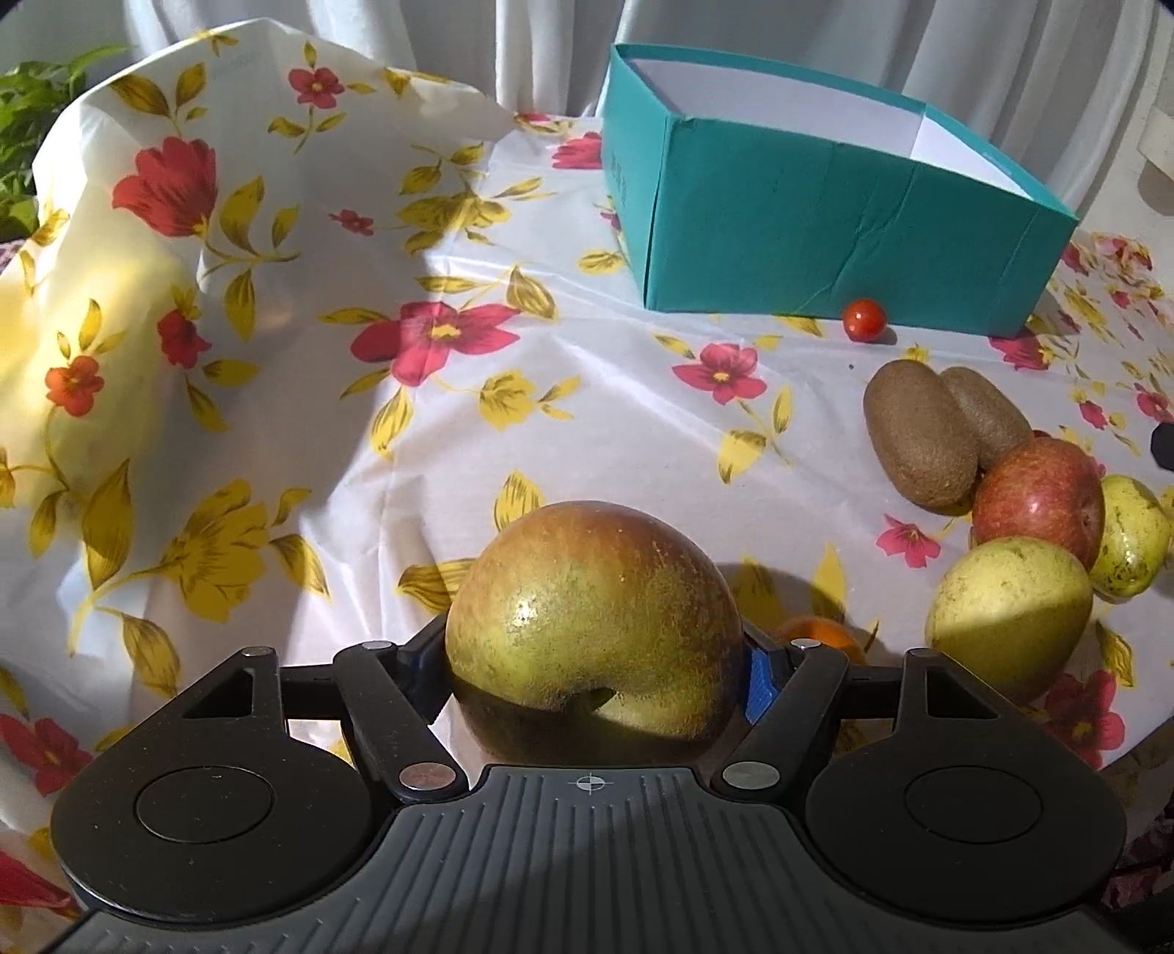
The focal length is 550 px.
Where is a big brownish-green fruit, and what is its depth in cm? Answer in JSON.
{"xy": [593, 634], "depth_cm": 9.8}
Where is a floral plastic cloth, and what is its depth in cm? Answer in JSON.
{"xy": [323, 316], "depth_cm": 26.8}
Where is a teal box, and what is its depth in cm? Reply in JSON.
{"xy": [768, 187], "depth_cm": 21.9}
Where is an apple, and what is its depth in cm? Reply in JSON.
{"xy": [1041, 492], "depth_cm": 15.5}
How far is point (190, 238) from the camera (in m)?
0.207
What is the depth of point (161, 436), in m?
0.199
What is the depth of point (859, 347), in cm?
27.1
